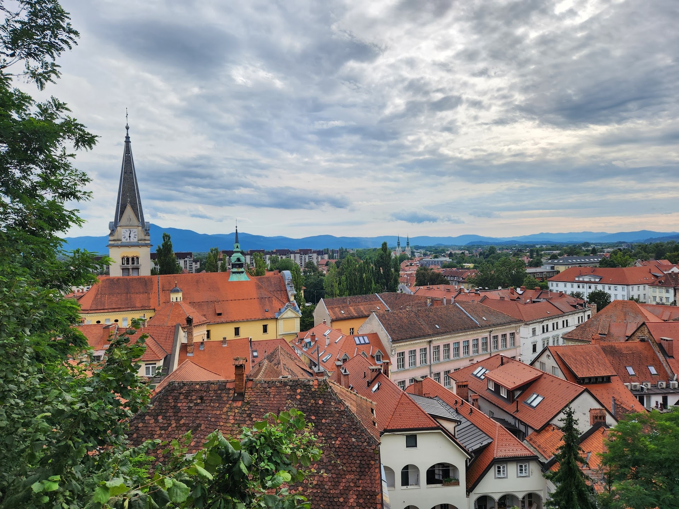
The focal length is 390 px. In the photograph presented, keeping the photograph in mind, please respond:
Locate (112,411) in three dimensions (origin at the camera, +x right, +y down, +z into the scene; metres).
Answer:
(-2.91, 2.01, 5.05)

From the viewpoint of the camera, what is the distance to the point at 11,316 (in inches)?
200

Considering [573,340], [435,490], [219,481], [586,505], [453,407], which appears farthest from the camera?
[573,340]

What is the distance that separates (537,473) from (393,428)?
8.98 m

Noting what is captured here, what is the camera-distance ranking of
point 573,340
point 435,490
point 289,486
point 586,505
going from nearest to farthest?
point 289,486
point 586,505
point 435,490
point 573,340

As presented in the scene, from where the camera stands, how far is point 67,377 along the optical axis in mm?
6328

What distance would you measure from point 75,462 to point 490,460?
2272 centimetres

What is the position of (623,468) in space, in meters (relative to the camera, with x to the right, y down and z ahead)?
(12.29, 9.30, 17.06)

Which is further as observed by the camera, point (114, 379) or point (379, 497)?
point (379, 497)

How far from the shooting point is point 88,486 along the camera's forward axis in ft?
13.3

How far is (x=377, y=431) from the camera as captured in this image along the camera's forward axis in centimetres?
1642

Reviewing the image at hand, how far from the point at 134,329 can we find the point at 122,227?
183 feet

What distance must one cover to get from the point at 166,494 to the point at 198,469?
474 millimetres

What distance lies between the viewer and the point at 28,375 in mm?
5289

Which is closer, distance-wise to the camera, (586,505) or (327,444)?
(327,444)

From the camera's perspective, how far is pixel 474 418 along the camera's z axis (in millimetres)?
25312

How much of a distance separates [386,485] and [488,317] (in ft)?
100

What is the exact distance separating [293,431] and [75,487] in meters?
2.38

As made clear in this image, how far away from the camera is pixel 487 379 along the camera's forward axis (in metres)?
32.0

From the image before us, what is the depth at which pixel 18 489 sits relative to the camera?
3.84m

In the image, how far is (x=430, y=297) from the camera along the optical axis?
2320 inches

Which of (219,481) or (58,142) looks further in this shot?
(58,142)

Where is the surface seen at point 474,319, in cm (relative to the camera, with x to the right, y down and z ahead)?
(1495, 723, 4344)
